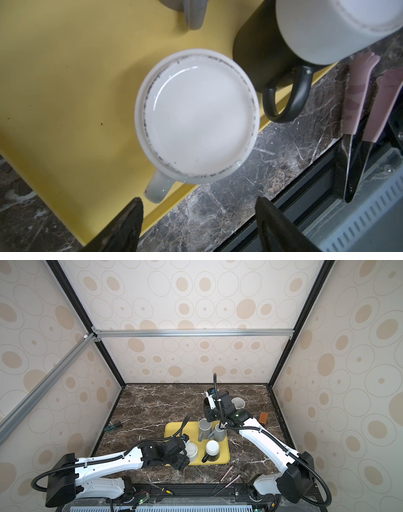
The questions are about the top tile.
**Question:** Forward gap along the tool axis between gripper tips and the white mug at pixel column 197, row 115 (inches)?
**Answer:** 0.7 in

